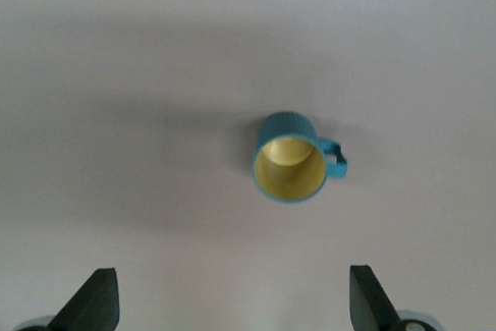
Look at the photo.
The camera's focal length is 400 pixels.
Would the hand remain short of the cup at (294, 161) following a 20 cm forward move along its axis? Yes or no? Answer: yes
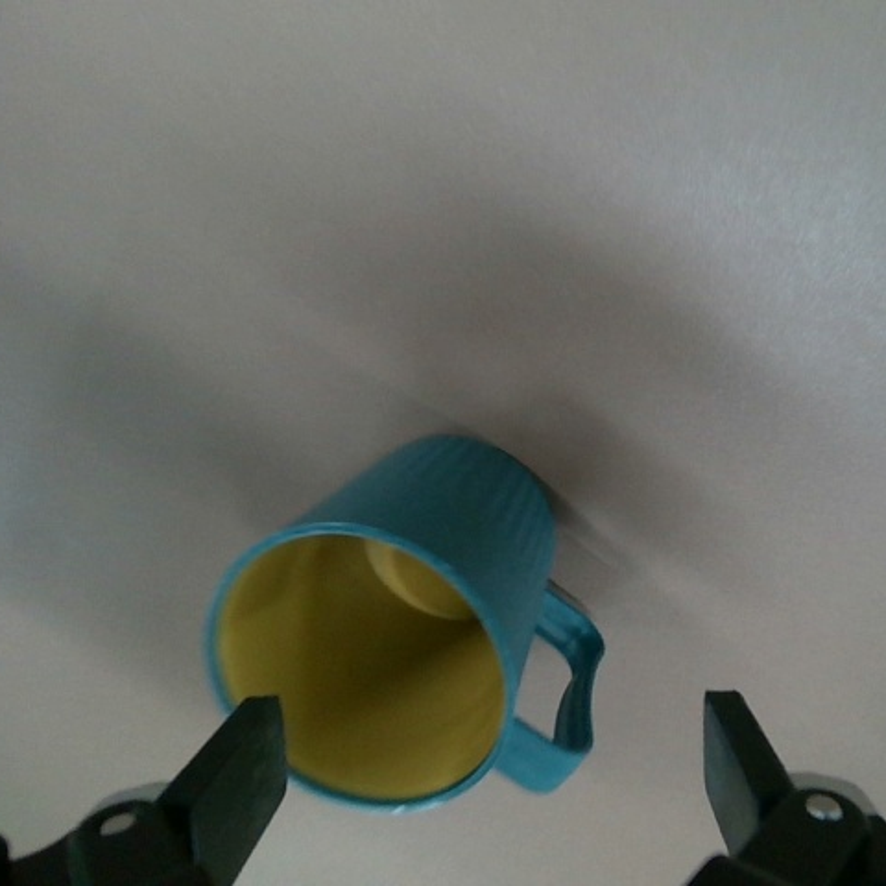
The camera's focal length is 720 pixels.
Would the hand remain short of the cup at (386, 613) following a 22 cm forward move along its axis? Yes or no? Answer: no
